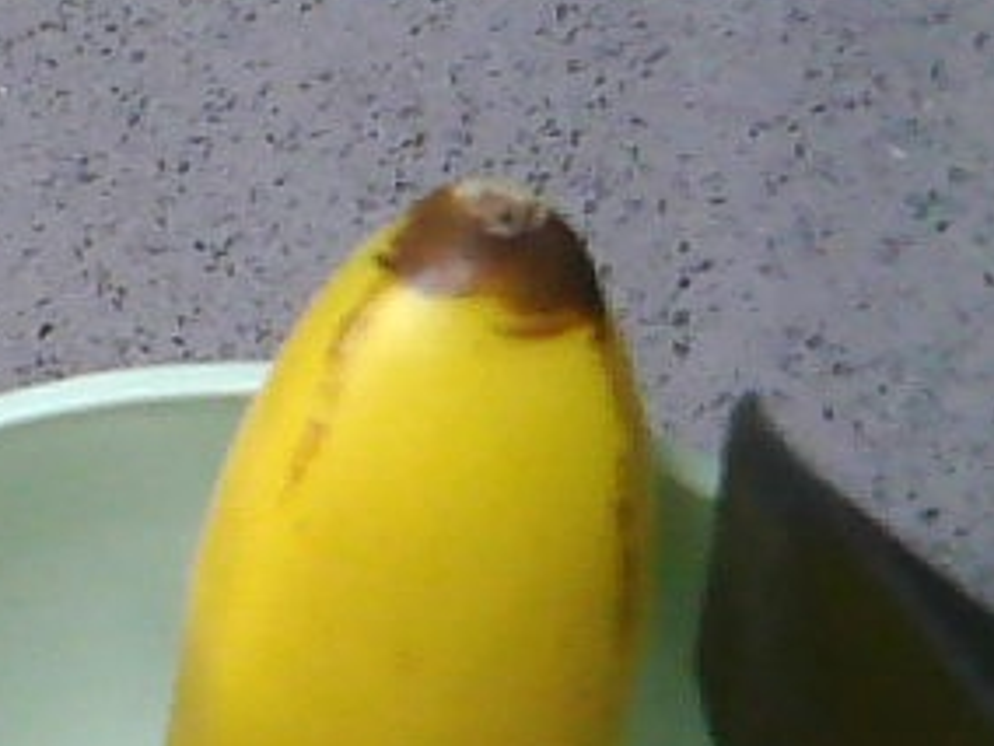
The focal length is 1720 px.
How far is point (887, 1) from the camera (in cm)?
29.5
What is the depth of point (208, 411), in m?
0.172
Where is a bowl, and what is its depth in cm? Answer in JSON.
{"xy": [26, 523], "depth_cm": 18.2}
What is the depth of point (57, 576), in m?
0.188
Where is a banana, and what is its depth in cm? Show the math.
Location: (421, 572)
Edge pixels: (195, 578), (642, 647)
Size in pixels = √((642 − 195)² + (647 − 578)²) = 452 px
Physical size ≈ 3.5 cm
Depth = focal length × physical size / size in pixels = 1720 × 3.5 / 452 = 13.3 cm
